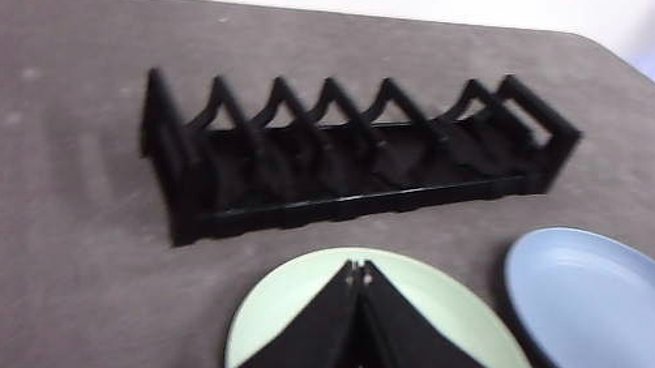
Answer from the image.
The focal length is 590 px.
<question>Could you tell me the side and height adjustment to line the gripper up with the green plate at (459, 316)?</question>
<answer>Right 7.5 centimeters; down 18.8 centimeters</answer>
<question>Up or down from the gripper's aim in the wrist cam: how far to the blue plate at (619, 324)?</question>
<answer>Down 23.2 centimeters</answer>
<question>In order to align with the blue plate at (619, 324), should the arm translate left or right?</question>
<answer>Right</answer>
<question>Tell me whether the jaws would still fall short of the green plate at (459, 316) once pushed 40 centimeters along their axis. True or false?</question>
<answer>False</answer>
